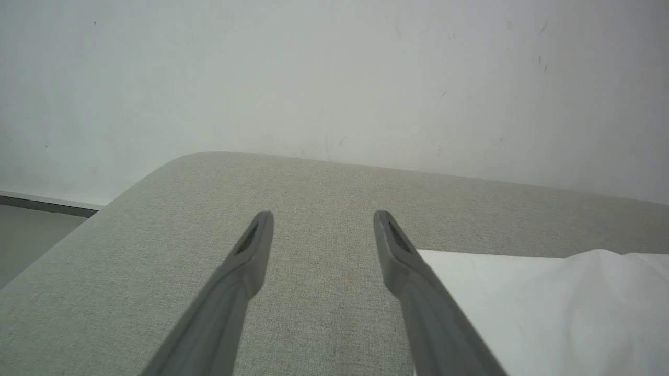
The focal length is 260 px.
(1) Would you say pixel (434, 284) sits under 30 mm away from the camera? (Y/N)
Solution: N
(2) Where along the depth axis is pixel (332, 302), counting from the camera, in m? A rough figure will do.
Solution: 0.22 m.
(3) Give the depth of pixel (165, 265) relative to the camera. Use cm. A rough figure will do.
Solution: 25 cm.
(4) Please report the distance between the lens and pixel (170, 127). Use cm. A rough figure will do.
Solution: About 64 cm from the camera.
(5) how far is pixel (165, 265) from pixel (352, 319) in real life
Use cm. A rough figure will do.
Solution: Close to 19 cm.
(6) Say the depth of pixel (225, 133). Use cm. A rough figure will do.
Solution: It's 63 cm away.
